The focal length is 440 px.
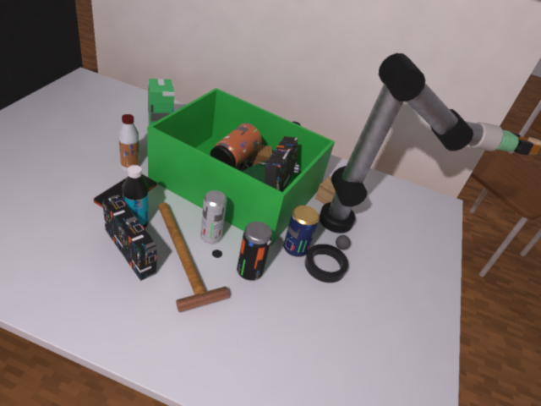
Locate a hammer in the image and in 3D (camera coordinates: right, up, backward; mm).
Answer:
(189,269), at (-180, -148, -984)

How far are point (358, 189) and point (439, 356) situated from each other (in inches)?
16.54

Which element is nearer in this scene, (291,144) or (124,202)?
(124,202)

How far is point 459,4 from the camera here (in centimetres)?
119.7

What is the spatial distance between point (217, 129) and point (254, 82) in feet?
0.88

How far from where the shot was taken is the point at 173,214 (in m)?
1.14

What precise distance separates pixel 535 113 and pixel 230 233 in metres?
1.96

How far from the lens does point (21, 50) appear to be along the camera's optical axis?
1.34m

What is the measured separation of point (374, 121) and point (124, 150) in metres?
0.66

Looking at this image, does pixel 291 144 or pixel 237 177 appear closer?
pixel 237 177

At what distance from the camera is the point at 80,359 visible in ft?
2.70

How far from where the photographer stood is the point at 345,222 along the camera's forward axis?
1.18m

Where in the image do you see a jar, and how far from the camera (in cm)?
[254, 250], 94.8 cm

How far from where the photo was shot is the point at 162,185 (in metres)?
1.21

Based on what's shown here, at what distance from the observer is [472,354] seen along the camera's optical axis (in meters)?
1.97

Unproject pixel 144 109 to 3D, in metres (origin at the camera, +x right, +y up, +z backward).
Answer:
(-0.425, 0.314, -1.480)

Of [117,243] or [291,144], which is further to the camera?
[291,144]

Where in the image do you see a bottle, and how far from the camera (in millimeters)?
[128, 143], 1168 millimeters

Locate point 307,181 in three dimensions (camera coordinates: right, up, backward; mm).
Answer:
(95, 56, -1139)

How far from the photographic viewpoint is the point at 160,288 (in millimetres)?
962
